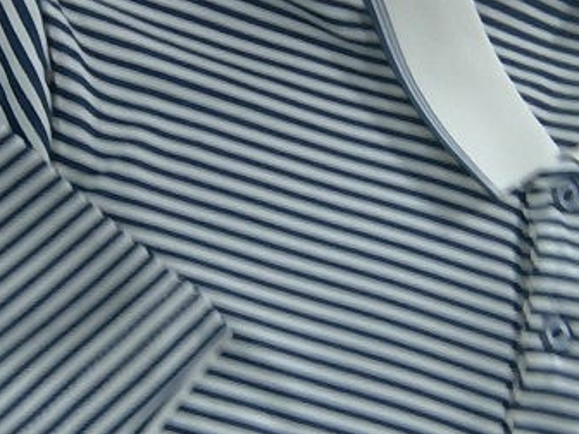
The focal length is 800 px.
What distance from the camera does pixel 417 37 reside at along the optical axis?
27.7 cm

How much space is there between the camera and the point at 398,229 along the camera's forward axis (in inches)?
10.77

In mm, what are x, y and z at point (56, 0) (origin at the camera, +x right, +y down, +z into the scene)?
(-72, -67, 238)

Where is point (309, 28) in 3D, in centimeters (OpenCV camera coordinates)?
(0.7, -6.4, 27.3)

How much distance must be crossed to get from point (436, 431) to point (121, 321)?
106 mm

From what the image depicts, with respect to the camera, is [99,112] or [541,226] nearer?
[99,112]

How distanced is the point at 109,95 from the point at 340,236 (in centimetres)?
8.7

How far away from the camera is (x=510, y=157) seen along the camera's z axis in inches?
11.17

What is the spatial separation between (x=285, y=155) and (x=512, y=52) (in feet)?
0.338

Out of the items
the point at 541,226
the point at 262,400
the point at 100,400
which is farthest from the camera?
the point at 541,226

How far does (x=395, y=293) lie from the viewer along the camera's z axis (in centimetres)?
26.8

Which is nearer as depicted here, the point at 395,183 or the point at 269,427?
the point at 269,427

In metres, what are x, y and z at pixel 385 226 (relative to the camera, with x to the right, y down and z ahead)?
(0.031, 0.003, 0.272)

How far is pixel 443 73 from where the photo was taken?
0.918 ft

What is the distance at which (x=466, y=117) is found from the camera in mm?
280

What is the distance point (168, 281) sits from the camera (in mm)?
236

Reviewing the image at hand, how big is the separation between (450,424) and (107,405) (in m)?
0.110

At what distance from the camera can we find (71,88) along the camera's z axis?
23.5 cm

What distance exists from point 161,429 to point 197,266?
0.158 ft

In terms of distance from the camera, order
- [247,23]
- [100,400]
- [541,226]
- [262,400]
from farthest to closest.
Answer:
[541,226] → [247,23] → [262,400] → [100,400]

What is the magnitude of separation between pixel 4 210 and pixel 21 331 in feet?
0.113

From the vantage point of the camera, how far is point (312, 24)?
0.895ft

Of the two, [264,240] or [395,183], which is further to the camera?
[395,183]
